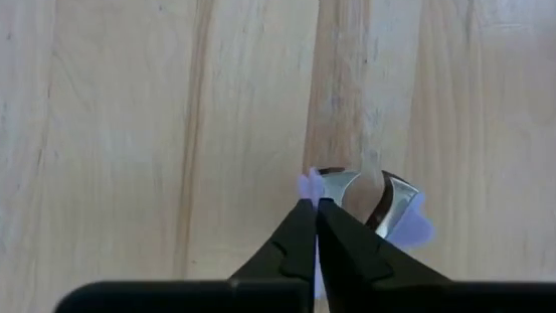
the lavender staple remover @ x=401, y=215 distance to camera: 135 millimetres
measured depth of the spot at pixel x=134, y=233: 120 millimetres
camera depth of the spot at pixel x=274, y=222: 131 millimetres
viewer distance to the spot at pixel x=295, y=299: 36 millimetres
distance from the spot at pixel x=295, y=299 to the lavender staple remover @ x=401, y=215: 112 millimetres
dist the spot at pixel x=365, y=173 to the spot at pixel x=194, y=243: 75 millimetres
